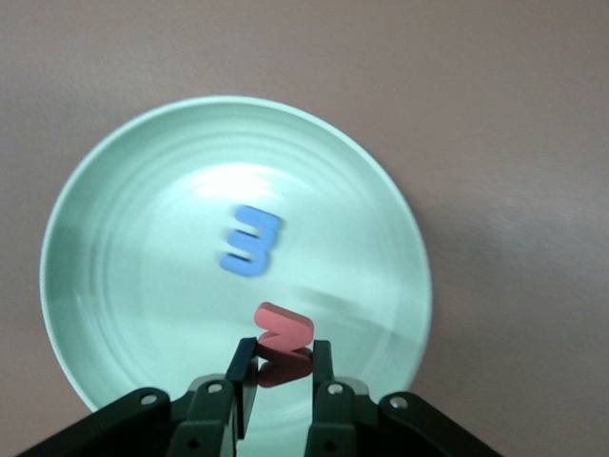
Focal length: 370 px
Which of the green plate at (x=125, y=189) and the red letter at (x=283, y=333) is at the front, depth-wise? Answer: red letter
From where this photo was taken, how far away is pixel (x=458, y=172)? Measure in centimetres. Answer: 19.7
What distance separates pixel (x=485, y=190) from the camera? Measure in centimetres. Answer: 19.7
